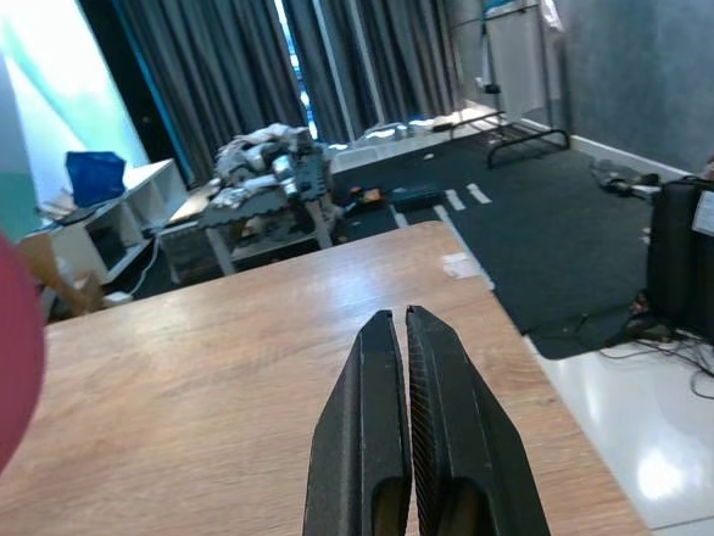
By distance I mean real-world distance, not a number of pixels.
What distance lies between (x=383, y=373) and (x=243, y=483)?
0.807 feet

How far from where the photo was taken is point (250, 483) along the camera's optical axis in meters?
0.289

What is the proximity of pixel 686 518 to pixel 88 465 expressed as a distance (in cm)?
97.1

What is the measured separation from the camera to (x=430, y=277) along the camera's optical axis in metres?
0.468

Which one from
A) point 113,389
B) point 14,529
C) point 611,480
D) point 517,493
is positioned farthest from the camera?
point 113,389

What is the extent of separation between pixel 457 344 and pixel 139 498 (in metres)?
0.292

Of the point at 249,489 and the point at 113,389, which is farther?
the point at 113,389

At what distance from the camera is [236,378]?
0.401 meters

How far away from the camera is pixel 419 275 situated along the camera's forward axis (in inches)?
18.77

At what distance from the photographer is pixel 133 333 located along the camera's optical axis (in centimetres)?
54.0

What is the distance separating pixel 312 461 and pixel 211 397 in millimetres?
335

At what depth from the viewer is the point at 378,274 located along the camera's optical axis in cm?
50.4

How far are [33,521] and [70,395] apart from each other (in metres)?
0.158

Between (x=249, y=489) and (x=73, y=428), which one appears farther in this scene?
(x=73, y=428)

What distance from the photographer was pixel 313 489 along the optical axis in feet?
0.230

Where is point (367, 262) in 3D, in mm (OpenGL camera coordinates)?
(11, 6, -540)

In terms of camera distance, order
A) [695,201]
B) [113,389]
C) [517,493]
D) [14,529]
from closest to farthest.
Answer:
[517,493] < [14,529] < [113,389] < [695,201]

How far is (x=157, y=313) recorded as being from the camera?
22.54 inches

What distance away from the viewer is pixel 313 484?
7.1cm

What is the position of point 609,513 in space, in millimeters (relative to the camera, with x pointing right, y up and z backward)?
(109, -106, -216)

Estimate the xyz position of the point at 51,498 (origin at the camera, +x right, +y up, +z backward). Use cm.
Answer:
(-20.3, -15.3, -32.4)

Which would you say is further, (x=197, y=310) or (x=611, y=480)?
(x=197, y=310)

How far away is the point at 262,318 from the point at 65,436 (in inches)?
7.49
